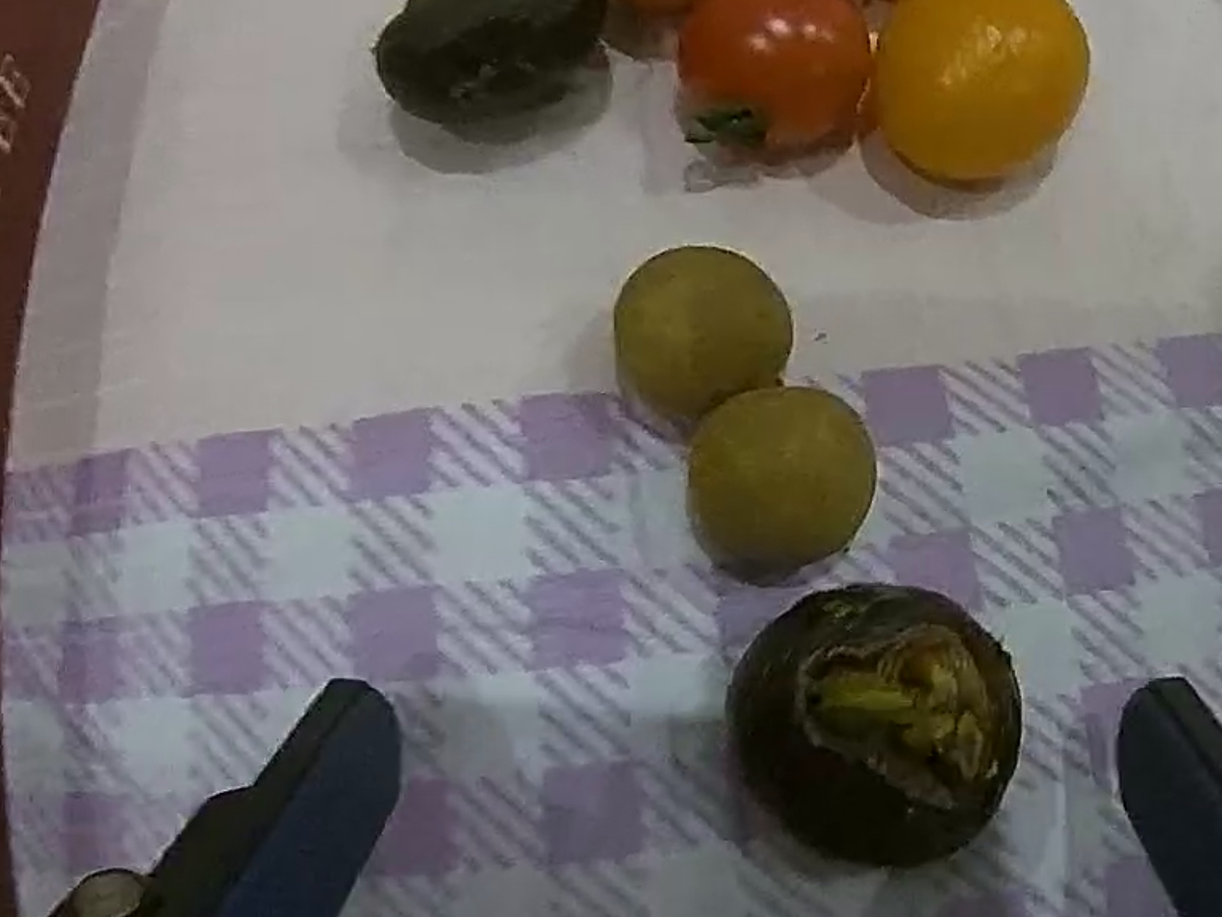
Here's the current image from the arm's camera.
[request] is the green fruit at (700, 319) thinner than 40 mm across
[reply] yep
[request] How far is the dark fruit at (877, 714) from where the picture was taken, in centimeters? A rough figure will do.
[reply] 11 cm
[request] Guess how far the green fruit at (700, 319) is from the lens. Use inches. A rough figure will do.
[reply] 5 in
